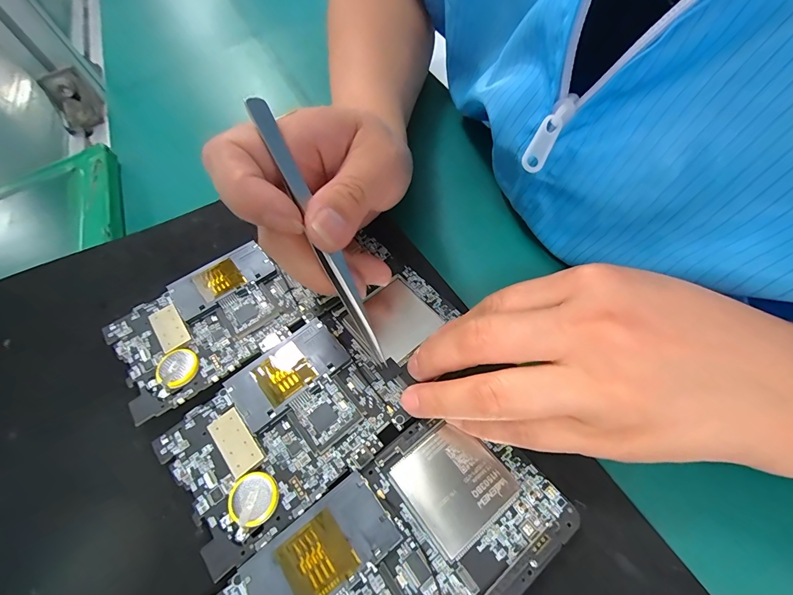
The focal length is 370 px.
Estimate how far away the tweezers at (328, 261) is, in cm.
15.9
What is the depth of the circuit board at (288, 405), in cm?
18.2
